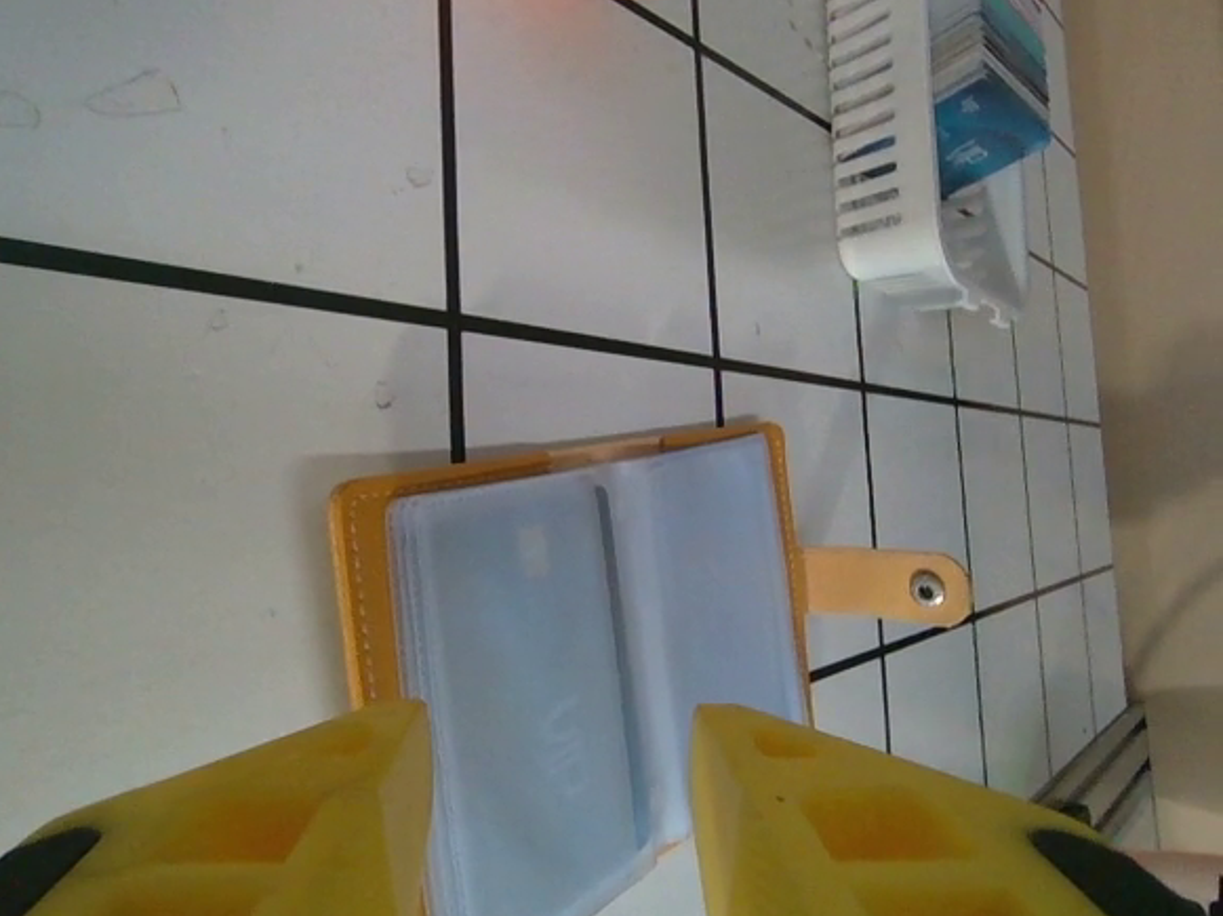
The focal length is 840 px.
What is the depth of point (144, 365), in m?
0.13
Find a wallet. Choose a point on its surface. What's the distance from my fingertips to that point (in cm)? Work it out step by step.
Where the fingertips would meet: at (557, 741), depth: about 9.4 cm
Wallet: at (571, 596), depth: about 18.3 cm
Forward = object depth - fingertip depth = 18.3 - 9.4 = 8.9 cm
Right of the fingertips: about 0.4 cm
Down from the fingertips: about 0.0 cm
Total distance = sqrt(forward^2 + right^2 + down^2) = sqrt(8.9^2 + 0.4^2 + 0.0^2) = 8.9 cm
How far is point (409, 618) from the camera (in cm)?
15.3
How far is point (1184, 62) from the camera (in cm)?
61.4
